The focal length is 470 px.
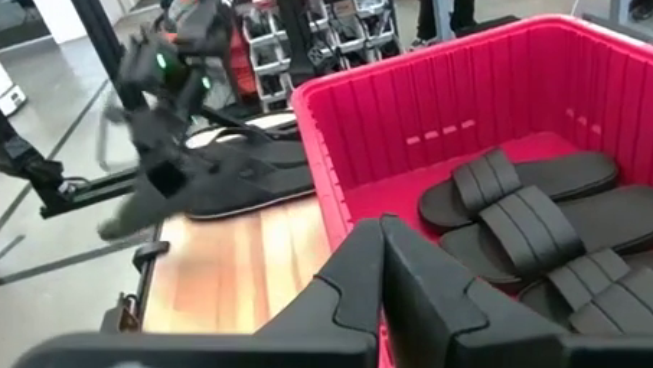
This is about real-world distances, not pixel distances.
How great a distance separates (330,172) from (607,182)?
0.381 m

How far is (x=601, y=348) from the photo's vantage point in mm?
34

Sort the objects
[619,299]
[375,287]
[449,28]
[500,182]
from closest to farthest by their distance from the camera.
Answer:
[375,287] < [619,299] < [500,182] < [449,28]

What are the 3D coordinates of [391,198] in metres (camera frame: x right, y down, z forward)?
(0.099, 0.021, 0.708)

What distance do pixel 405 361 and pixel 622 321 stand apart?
369 mm

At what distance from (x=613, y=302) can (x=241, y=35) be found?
100.14 inches

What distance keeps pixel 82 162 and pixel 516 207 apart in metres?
3.325

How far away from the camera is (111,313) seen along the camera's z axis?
621 millimetres

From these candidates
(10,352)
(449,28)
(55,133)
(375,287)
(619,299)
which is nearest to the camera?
(375,287)

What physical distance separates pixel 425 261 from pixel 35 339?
2.380 metres

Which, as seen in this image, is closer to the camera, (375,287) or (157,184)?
(375,287)

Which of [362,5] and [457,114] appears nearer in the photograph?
[457,114]

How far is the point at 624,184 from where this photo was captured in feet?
1.975

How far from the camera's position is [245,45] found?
2705 mm

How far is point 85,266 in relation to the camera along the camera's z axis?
2365mm

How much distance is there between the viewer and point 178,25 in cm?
68.4

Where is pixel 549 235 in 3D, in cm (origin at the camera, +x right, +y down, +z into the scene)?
(24.0, 5.5, 49.6)

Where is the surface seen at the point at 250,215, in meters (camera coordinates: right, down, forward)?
(-0.130, 0.053, 0.799)

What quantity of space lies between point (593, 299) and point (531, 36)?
0.426 m

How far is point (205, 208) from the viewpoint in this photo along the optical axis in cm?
80.8

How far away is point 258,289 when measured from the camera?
0.649 metres

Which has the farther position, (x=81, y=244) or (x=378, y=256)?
(x=81, y=244)

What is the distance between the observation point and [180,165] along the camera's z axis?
677 mm
